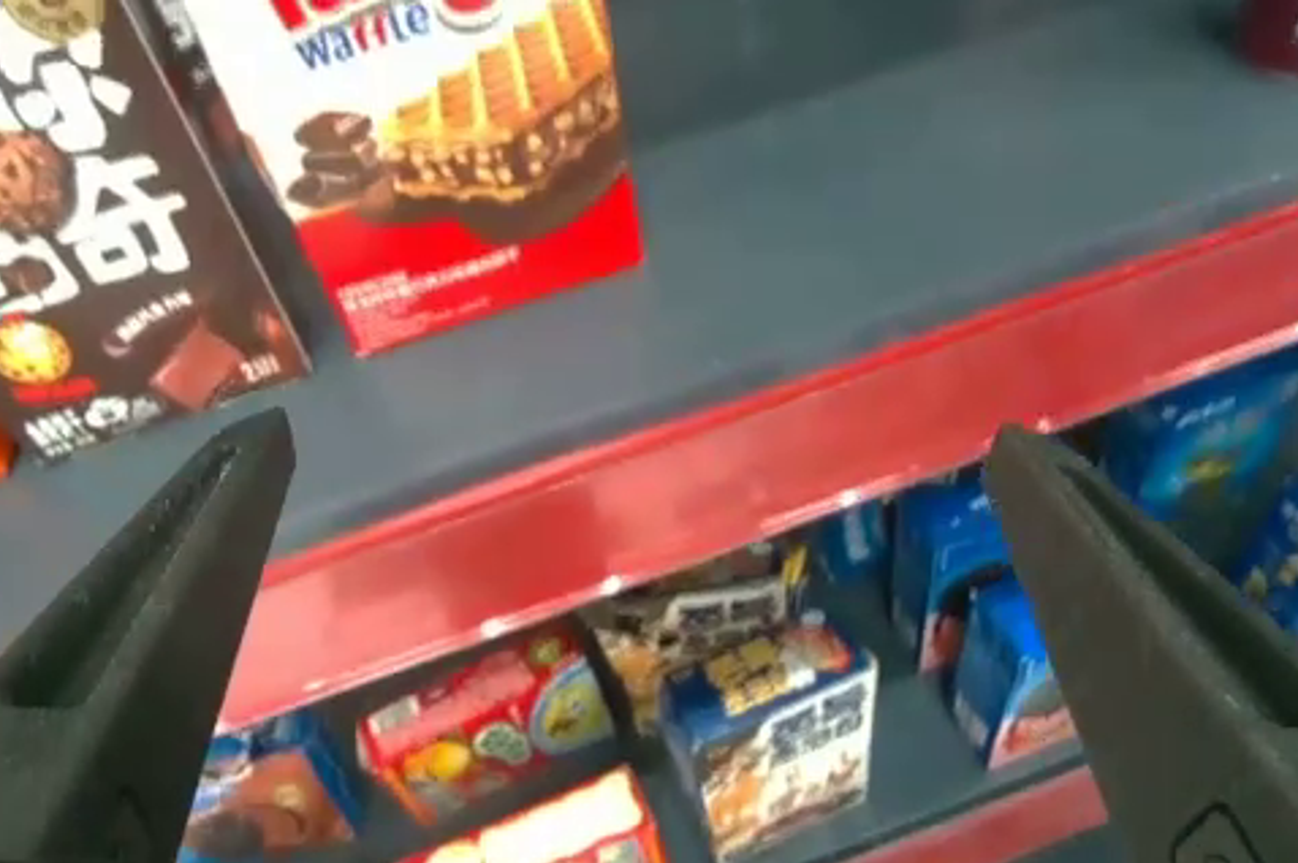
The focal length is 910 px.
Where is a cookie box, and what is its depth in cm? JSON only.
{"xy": [468, 734], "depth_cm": 55.8}
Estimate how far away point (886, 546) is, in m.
0.631
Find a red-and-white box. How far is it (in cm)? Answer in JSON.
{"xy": [424, 109], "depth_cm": 23.4}
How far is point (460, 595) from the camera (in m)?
0.243
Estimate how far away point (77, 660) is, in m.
0.085
